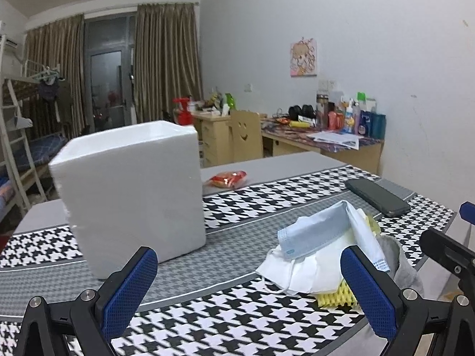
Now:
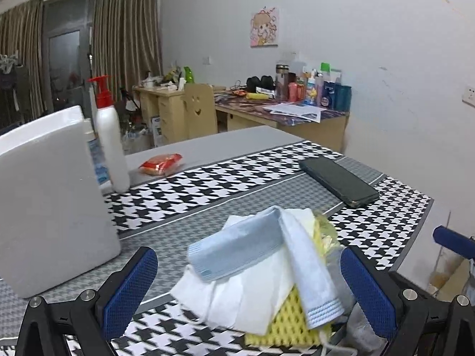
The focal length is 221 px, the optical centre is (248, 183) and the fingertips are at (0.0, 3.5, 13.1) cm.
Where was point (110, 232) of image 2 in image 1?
[203, 225]
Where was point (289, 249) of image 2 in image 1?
[354, 227]
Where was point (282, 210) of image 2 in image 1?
[348, 203]
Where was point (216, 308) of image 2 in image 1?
[296, 280]
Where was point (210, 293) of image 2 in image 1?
[290, 270]
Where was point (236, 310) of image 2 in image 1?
[312, 280]
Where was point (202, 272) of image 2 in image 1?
[287, 251]
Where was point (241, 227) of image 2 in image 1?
[320, 214]
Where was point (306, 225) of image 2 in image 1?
[363, 217]
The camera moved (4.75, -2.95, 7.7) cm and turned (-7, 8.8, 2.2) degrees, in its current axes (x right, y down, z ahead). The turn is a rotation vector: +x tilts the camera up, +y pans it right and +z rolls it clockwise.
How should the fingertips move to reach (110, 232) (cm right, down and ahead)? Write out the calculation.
Match in image 1: (203, 225)
Lens distortion: too large to triangulate
Estimated depth ≈ 20.3 cm
Right of the camera ≈ -15.1 cm
Down from the camera ≈ 5.4 cm
Offset = (right, down, depth) − fingertips = (-15.1, 5.4, 20.3) − (0.0, 3.5, 13.1) = (-15.1, 1.9, 7.2) cm
Between the fingers? no
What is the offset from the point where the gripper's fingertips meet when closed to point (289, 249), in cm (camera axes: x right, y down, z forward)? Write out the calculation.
Match in image 1: (354, 227)
Lens distortion: significant, but it mostly cancels in the depth
Corrected for the turn = (354, 227) rotated by (7, -8.8, -2.2) degrees = (315, 195)
Disparity in y = 195 − 249 = -54 px
Pixels from centre = 195 − 183 = 12 px
Depth = (focal length × move down − pixels from centre × move ahead) / disparity = (221 × (-2.95) − 12 × 7.7) / (-54) = (-651.95 − 92.4) / (-54) = -744.35 / (-54) = 13.8 cm
Right of the camera ≈ 2.6 cm
Down from the camera ≈ 4.3 cm
Offset = (right, down, depth) − fingertips = (2.6, 4.3, 13.8) − (0.0, 3.5, 13.1) = (2.6, 0.8, 0.7) cm
Between the fingers? maybe
